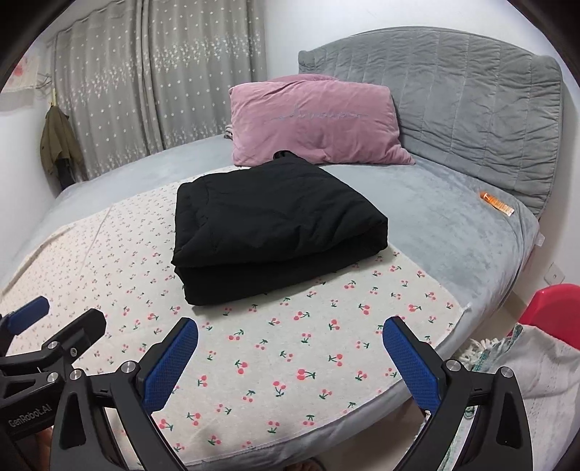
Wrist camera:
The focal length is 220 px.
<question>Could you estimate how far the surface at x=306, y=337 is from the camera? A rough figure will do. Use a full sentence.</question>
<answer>The camera sees the surface at x=306, y=337 at a depth of 24 centimetres.</answer>
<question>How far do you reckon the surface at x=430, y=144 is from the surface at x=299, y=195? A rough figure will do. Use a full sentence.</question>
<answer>The vector from the surface at x=430, y=144 to the surface at x=299, y=195 has a length of 74 centimetres.</answer>
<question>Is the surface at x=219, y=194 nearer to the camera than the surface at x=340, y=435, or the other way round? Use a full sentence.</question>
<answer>Between the surface at x=219, y=194 and the surface at x=340, y=435, the nearer to the camera turns out to be the surface at x=340, y=435.</answer>
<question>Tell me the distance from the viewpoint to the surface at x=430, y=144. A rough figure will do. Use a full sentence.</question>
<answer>From where the picture was taken, the surface at x=430, y=144 is about 69 centimetres away.</answer>
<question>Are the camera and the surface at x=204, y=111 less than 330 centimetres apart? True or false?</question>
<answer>True.</answer>
